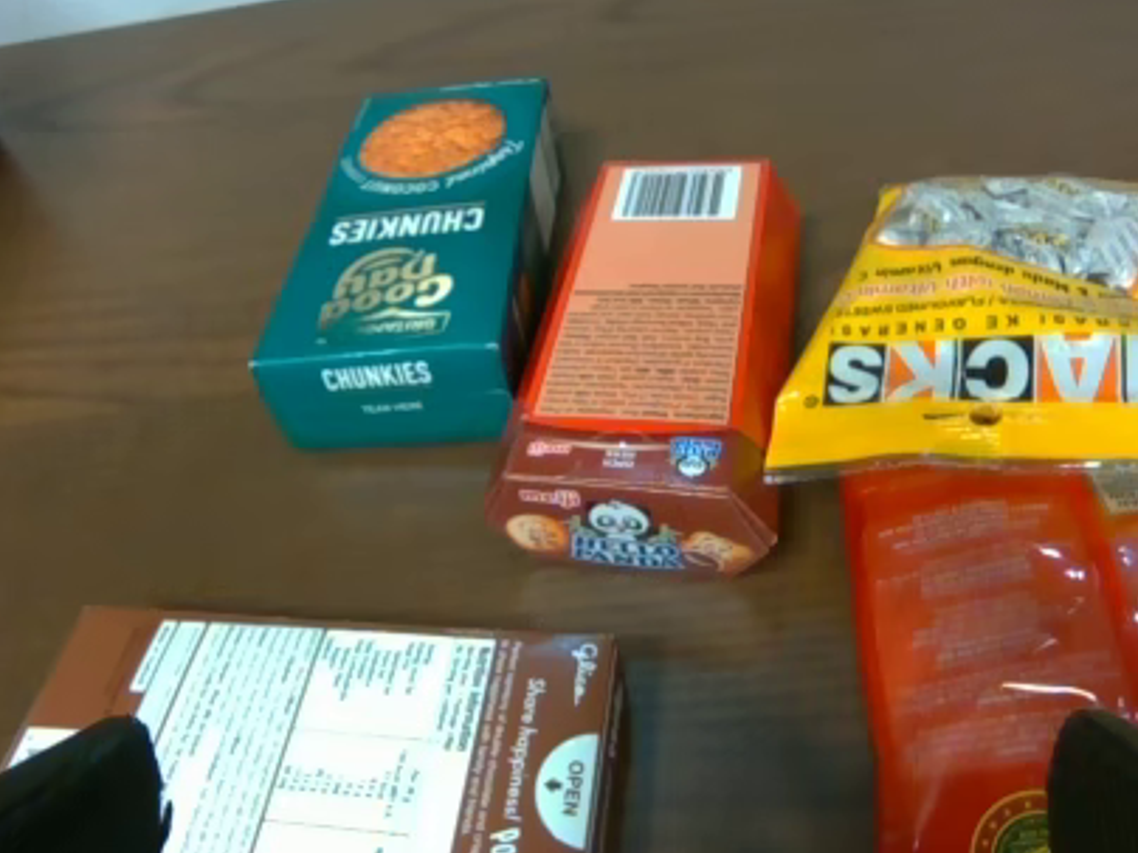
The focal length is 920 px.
Judging by the image, how wide do you think the brown box at (632,488) is? -> 7.0 cm
